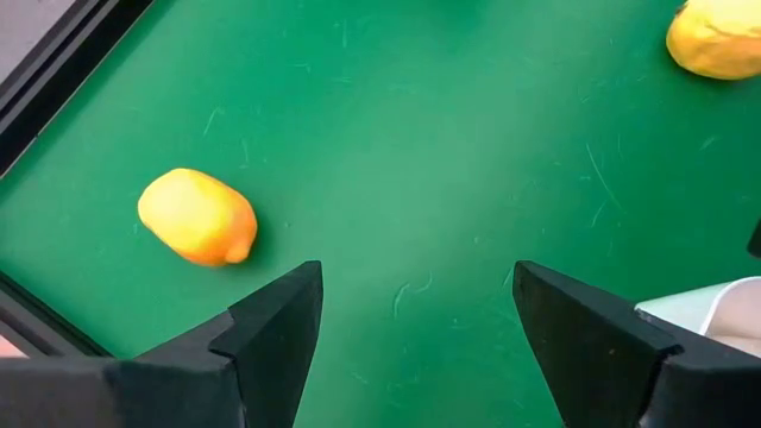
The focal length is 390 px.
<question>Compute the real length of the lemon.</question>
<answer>7.1 cm</answer>
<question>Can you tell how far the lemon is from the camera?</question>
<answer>21.5 cm</answer>
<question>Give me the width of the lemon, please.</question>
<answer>4.9 cm</answer>
